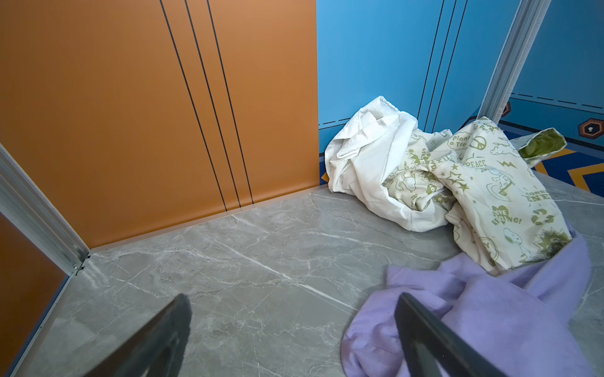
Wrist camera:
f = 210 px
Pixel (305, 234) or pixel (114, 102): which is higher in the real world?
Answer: pixel (114, 102)
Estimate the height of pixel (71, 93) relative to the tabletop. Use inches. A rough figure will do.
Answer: 11 inches
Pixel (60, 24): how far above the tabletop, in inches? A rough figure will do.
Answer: 15 inches
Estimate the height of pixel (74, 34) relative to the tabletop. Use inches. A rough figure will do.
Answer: 14 inches
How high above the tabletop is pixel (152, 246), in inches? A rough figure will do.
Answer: 0 inches
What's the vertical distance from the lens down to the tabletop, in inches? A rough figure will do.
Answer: 13 inches
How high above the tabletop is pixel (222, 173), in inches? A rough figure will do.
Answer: 3 inches
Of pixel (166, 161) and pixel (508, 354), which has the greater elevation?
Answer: pixel (166, 161)
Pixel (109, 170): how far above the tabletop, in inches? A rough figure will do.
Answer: 6 inches
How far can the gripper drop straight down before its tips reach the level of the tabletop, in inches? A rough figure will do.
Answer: 10 inches
